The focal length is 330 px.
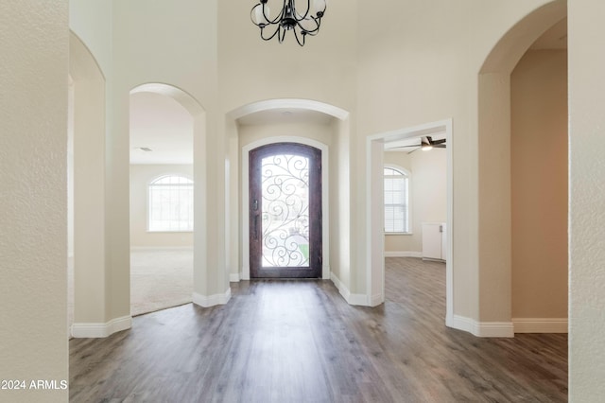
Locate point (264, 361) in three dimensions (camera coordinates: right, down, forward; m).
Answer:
(-0.30, 1.28, 2.64)

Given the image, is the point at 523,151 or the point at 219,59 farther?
the point at 219,59

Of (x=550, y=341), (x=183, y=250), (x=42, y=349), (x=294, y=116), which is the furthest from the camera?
(x=183, y=250)

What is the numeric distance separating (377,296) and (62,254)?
3957 mm

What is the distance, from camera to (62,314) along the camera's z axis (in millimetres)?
867

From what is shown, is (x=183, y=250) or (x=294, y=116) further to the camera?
(x=183, y=250)

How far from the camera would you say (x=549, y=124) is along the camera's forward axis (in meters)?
3.31

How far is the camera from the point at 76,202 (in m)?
3.27

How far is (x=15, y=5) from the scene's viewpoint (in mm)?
717

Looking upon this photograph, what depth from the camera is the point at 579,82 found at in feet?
5.03

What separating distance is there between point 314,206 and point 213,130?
2.40 m

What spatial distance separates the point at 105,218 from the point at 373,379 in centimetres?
285

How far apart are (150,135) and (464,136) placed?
6.40 meters

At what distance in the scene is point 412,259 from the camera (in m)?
8.12

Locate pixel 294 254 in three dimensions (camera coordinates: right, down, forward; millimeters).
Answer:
(-145, 962, 5980)

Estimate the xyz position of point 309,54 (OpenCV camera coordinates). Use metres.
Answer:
(0.09, -1.94, 4.39)

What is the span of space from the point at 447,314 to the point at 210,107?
3.69 m

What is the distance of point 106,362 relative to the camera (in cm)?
266

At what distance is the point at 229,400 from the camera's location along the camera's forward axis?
210 cm

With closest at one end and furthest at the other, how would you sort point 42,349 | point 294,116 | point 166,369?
point 42,349 → point 166,369 → point 294,116

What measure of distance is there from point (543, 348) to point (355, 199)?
2.41m

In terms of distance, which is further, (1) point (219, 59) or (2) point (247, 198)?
(2) point (247, 198)

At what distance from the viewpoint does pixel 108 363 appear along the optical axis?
8.68 ft
